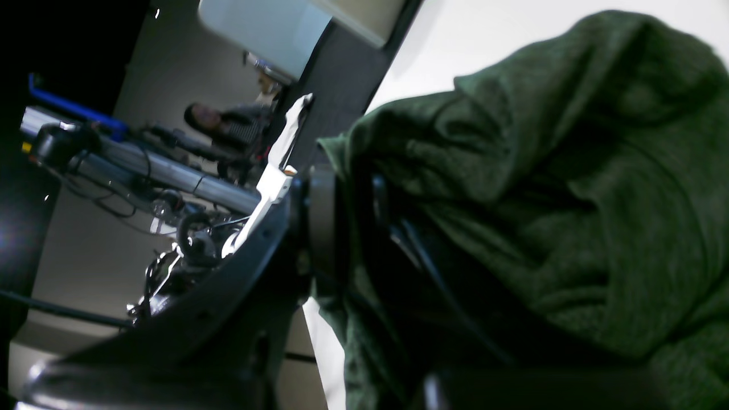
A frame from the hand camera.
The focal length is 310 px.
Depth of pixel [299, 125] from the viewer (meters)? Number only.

0.852

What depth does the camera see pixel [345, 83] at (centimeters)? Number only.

61.5

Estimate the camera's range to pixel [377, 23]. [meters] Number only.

0.472

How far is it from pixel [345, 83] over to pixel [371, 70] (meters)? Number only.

0.122

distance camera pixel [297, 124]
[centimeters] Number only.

87.6

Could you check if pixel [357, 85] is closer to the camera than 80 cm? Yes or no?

yes

